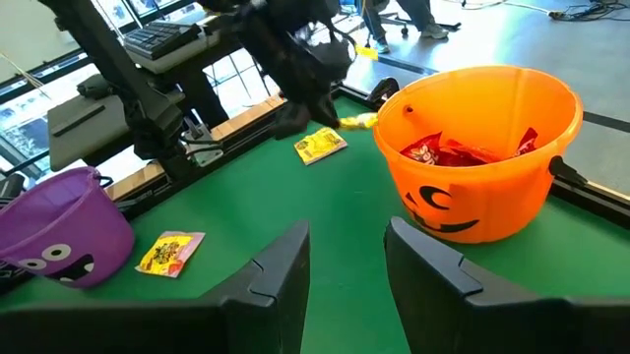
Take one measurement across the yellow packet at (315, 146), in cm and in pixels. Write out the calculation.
Real span ≈ 8.2 cm
Endpoints: (298, 155), (338, 135)
Span in the image = √((338 - 298)² + (155 - 135)²) = 45 px
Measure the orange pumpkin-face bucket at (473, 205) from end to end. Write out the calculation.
Real span ≈ 18.4 cm
Endpoints: (455, 71), (525, 225)
Span in the image = √((525 - 455)² + (225 - 71)²) = 169 px
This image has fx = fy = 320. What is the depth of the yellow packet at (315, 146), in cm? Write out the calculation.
Distance from the camera = focal length × real span / span in the image = 320 × 8.2 / 45 = 58.3 cm
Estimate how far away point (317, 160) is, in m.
0.552
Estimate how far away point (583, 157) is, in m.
1.437
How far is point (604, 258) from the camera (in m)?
0.299
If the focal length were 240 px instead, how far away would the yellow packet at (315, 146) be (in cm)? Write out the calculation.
Distance from the camera = focal length × real span / span in the image = 240 × 8.2 / 45 = 43.7 cm
